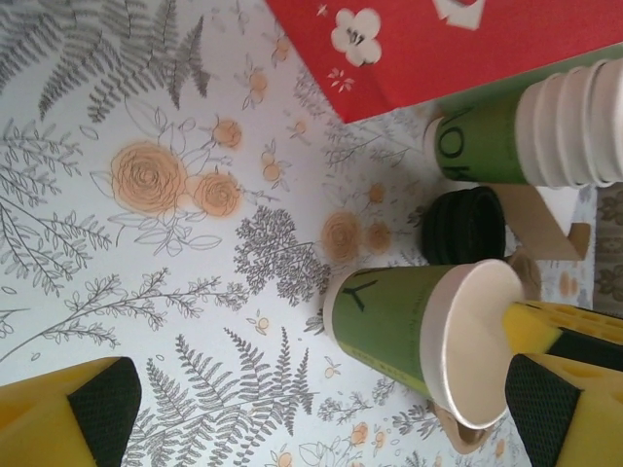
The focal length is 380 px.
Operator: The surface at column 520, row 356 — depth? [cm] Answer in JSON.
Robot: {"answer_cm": 8.9}
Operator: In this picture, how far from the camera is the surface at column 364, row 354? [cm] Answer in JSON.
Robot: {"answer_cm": 24.3}
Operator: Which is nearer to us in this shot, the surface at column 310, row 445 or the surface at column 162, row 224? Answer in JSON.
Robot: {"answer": "surface at column 162, row 224"}
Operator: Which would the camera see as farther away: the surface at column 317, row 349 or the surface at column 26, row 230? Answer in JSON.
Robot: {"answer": "surface at column 317, row 349"}
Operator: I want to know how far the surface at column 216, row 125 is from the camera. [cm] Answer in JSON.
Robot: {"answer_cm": 23.7}
